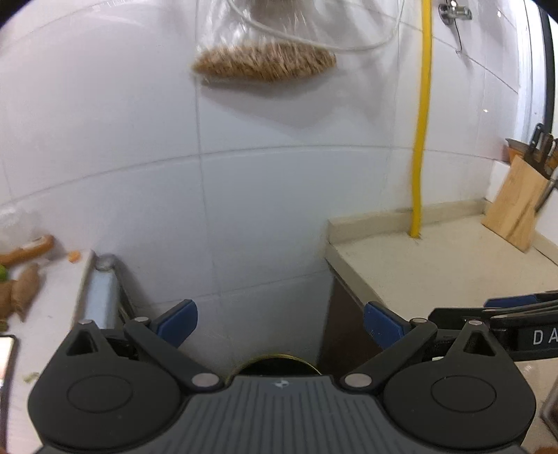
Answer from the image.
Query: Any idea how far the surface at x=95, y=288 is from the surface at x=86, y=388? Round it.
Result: Approx. 31 cm.
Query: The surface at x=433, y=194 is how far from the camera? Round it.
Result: Approx. 56 cm.
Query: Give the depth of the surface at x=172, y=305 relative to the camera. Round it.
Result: Approx. 42 cm.
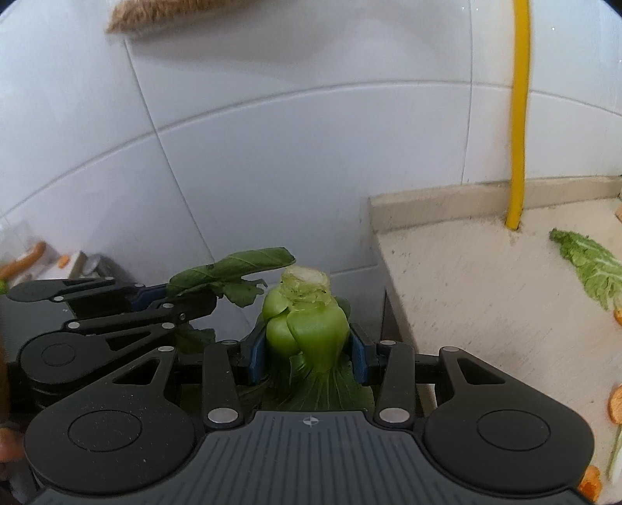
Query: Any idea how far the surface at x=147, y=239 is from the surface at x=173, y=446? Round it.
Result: Approx. 34 cm.
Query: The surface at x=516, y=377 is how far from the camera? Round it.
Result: Approx. 19 cm.
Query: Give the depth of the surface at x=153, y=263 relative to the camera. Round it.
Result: Approx. 35 cm.
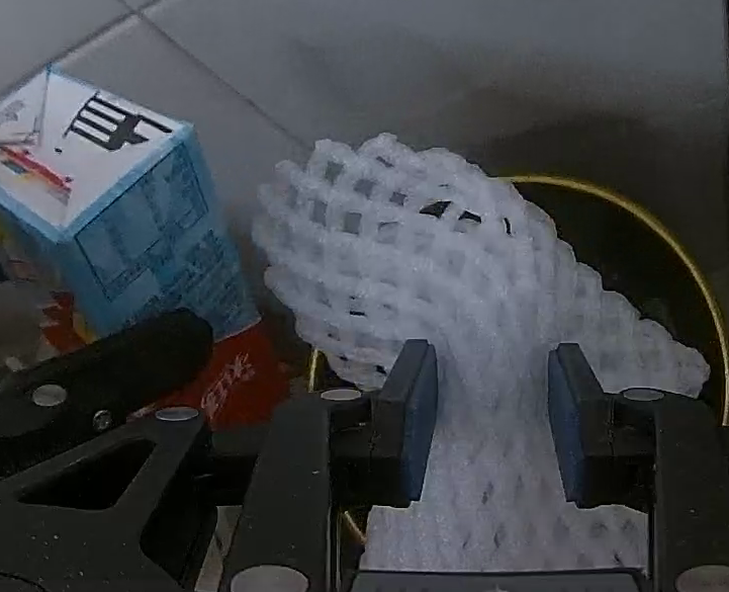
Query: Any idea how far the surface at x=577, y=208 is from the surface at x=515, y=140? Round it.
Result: Approx. 5 cm.
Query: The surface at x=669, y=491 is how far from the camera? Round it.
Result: Approx. 7 cm.
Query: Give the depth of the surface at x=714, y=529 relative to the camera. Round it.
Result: Approx. 6 cm.
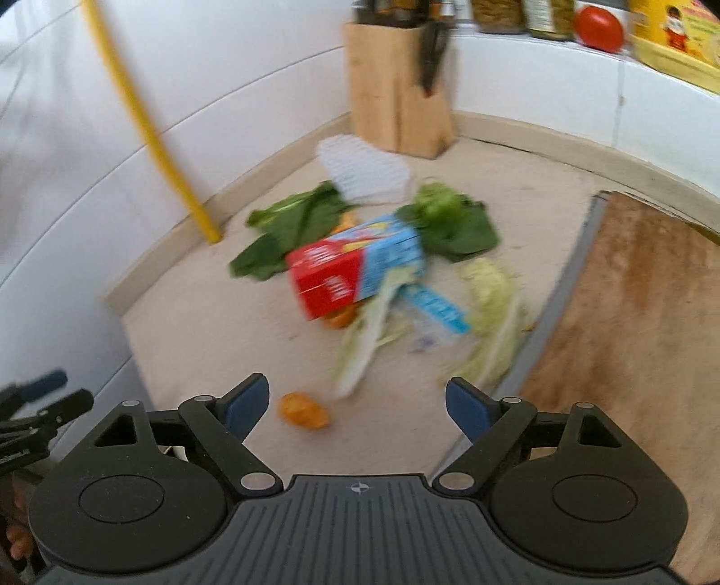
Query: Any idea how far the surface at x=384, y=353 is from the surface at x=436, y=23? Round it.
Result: Approx. 39 cm.
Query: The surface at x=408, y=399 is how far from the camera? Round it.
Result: Approx. 23 cm.
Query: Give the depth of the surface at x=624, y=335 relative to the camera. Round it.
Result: Approx. 19 cm.
